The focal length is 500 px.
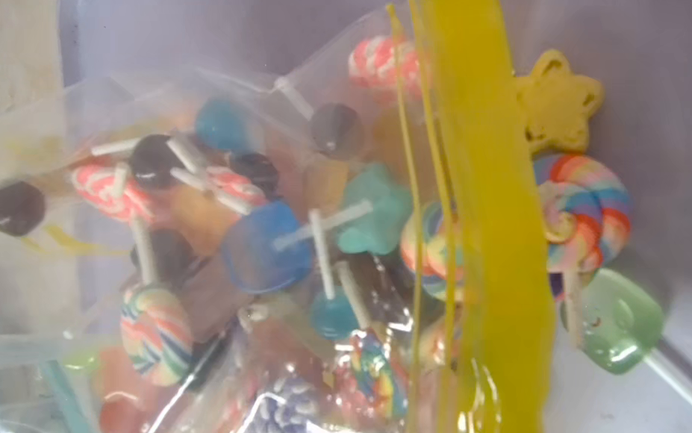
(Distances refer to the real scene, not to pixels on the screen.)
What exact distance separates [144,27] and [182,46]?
0.128 feet

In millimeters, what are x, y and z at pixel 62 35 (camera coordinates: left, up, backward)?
(174, 105, -321)

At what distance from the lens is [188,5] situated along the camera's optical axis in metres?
0.236

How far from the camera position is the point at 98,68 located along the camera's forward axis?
0.306m

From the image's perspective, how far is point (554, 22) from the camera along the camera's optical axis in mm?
124

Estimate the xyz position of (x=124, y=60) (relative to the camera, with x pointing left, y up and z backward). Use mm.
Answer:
(121, 81, -284)

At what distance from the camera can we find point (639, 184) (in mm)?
115

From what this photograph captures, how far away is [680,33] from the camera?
106 mm

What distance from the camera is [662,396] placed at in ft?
0.385

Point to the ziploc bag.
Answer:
(114, 402)

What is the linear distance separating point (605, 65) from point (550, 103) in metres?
0.015

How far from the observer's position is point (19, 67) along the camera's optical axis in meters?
0.412

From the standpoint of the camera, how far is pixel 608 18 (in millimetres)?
115
